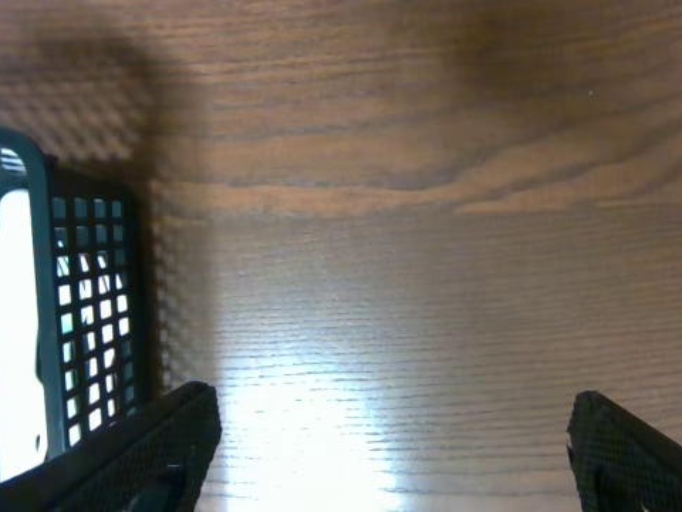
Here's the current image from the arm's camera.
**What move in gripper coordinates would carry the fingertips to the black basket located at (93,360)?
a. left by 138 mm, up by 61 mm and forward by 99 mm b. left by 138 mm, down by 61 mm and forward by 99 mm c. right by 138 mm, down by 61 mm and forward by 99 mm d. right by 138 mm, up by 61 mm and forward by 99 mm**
b

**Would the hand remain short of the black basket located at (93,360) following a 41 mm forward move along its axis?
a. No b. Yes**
b

